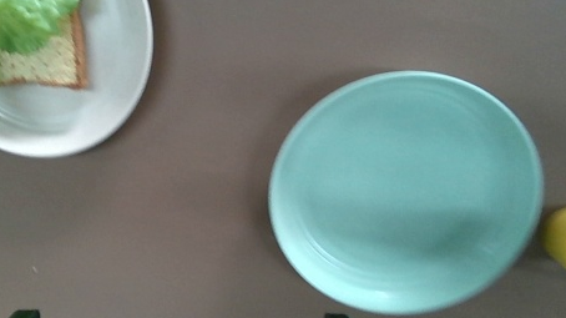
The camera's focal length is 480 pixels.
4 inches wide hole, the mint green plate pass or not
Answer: no
